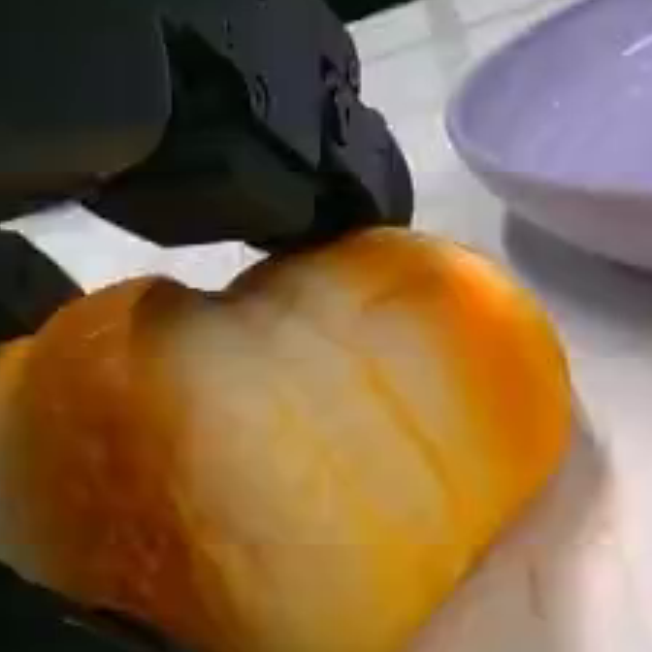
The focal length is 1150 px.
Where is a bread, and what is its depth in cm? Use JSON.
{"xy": [275, 464], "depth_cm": 12.4}
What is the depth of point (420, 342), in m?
0.135
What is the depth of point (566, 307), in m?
0.204
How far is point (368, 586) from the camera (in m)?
0.130
